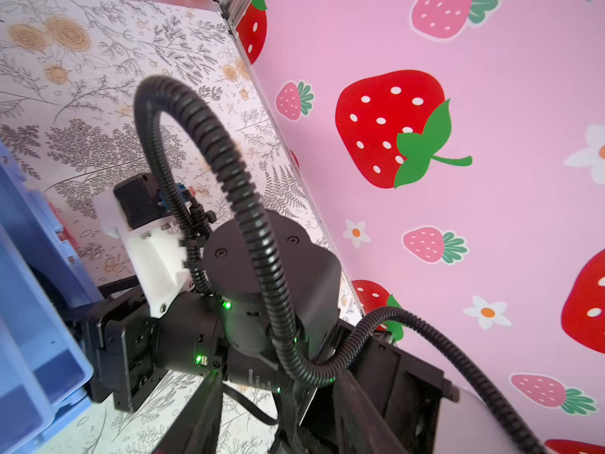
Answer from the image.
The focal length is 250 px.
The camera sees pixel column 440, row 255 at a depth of 465 mm.
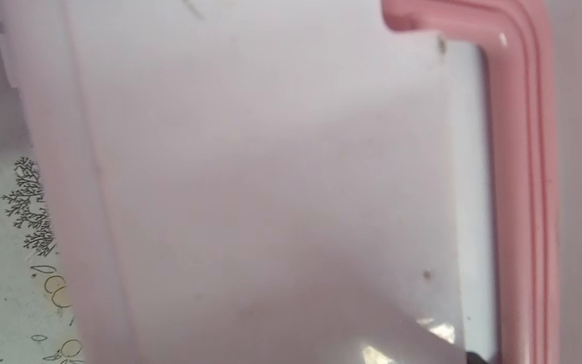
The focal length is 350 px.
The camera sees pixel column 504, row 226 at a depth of 98 mm.
